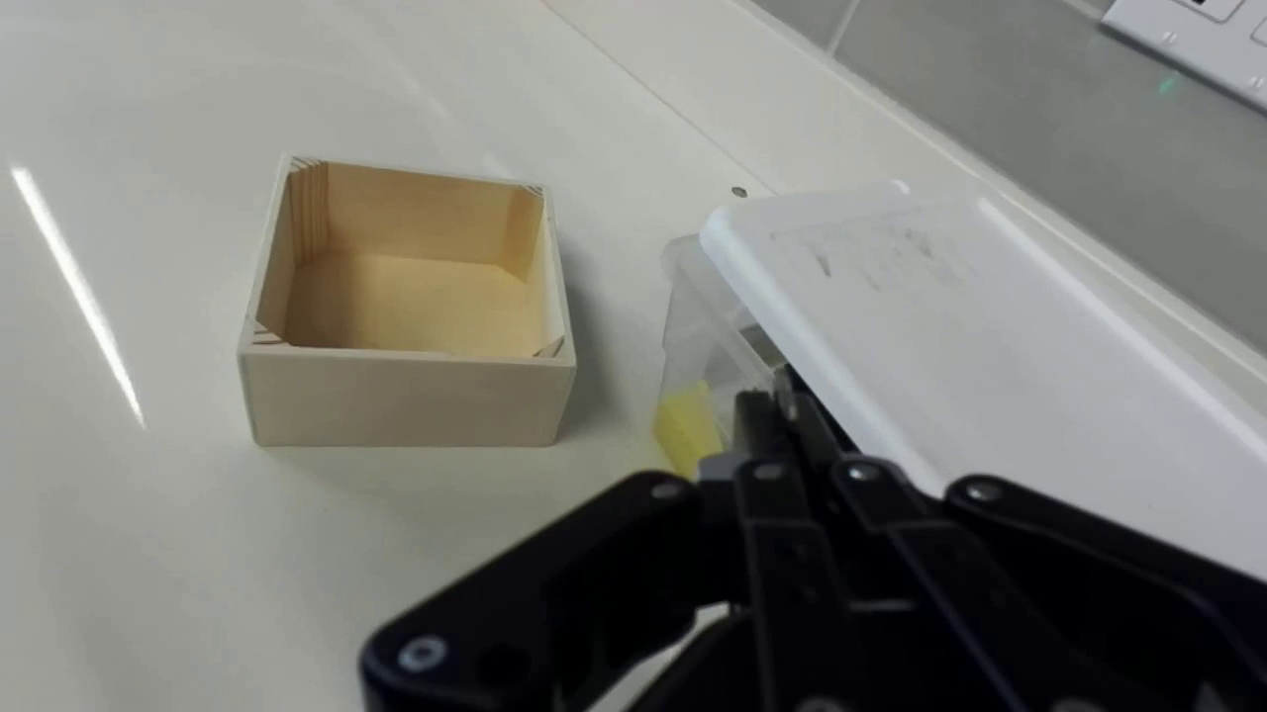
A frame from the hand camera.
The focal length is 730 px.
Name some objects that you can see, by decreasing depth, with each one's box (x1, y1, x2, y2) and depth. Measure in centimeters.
1. wooden box: [238, 158, 575, 446]; 38.1 cm
2. yellow sponge: [653, 381, 723, 479]; 34.0 cm
3. clear plastic container: [654, 235, 784, 477]; 30.5 cm
4. white plastic lid: [701, 182, 1267, 576]; 30.0 cm

